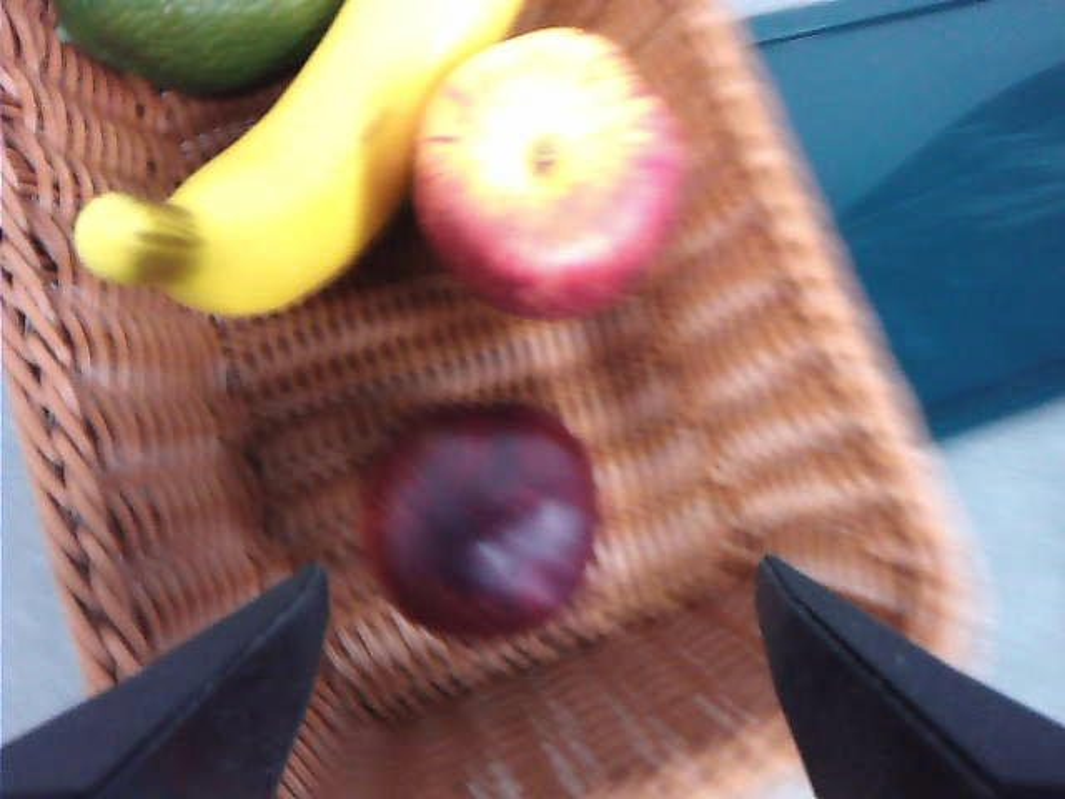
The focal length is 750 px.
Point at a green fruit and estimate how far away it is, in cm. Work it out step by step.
Pixel: (202, 34)
Edges: (80, 47), (313, 47)
Span in pixels = 313 − 80 = 233 px
Physical span ≈ 6.4 cm
Depth = focal length × physical span ÷ span in pixels = 750 × 6.4 ÷ 233 = 20.6 cm
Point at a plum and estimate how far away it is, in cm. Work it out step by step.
Pixel: (485, 521)
Edges: (364, 537), (597, 509)
Span in pixels = √((597 − 364)² + (537 − 509)²) = 235 px
Physical span ≈ 5.6 cm
Depth = focal length × physical span ÷ span in pixels = 750 × 5.6 ÷ 235 = 17.9 cm
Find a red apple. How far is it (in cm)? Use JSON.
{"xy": [548, 167], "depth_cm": 18.2}
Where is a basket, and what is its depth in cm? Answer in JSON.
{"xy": [749, 418], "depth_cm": 22.0}
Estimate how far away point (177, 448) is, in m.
0.192
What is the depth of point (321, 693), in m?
0.207
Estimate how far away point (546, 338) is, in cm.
24.0
